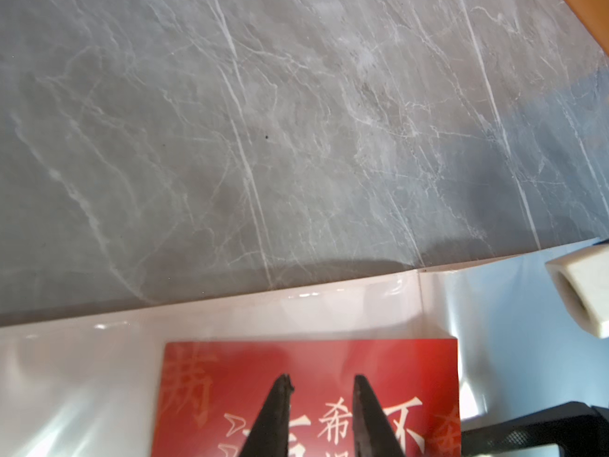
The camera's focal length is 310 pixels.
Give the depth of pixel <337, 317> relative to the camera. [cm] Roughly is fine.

About 16cm

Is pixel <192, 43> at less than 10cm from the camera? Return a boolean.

False

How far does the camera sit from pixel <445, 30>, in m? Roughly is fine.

About 0.22m

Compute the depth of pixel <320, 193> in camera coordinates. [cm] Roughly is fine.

About 16cm

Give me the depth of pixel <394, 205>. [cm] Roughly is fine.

About 18cm

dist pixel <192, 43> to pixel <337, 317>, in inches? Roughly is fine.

About 6in

